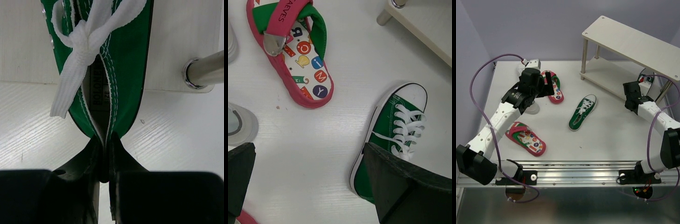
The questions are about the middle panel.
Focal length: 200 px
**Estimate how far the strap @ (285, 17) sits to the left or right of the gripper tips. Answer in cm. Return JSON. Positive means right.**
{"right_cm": -4.2}

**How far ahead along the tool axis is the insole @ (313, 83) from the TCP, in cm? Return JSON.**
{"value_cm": 20.3}

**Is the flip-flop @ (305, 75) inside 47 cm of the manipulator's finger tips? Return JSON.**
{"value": true}

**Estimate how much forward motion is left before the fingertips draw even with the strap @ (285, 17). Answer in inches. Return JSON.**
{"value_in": 9.9}

